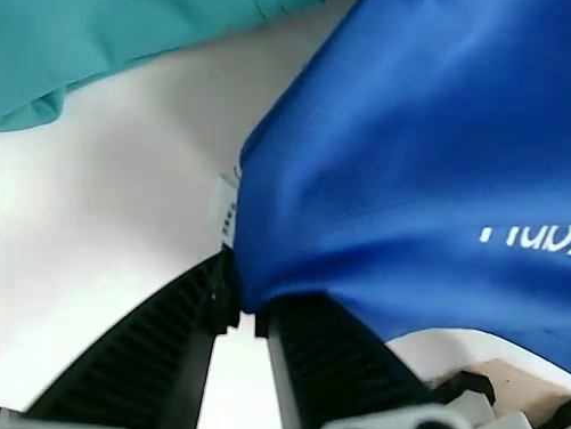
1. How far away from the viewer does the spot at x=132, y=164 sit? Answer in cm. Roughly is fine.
About 20 cm
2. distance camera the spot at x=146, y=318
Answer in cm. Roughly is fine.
About 11 cm
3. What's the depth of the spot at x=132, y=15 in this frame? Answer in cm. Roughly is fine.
About 18 cm
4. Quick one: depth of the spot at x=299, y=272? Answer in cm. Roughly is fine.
About 12 cm
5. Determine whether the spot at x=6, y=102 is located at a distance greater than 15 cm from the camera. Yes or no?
Yes
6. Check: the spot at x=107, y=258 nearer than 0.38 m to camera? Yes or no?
Yes
